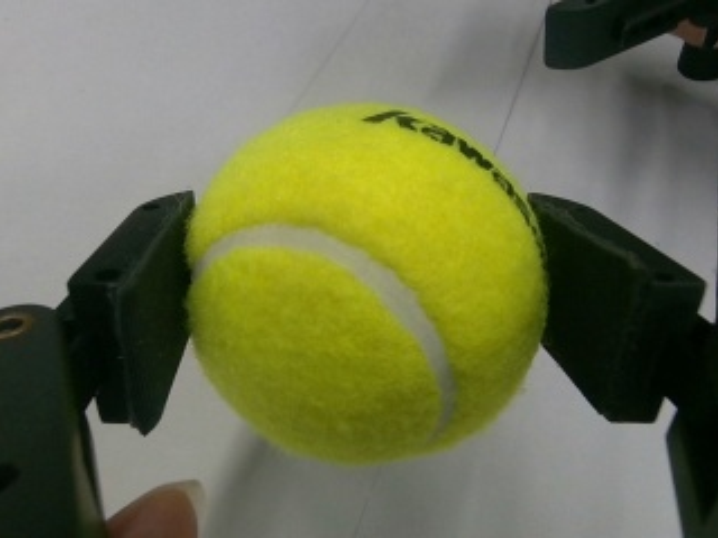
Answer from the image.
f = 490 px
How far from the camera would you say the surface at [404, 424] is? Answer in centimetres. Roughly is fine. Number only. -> 8
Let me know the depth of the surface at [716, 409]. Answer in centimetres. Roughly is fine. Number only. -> 7
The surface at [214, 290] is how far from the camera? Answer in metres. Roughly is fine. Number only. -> 0.08
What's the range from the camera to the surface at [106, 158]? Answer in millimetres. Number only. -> 189
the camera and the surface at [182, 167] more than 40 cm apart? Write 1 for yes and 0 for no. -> 0
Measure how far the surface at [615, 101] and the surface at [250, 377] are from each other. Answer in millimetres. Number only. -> 269
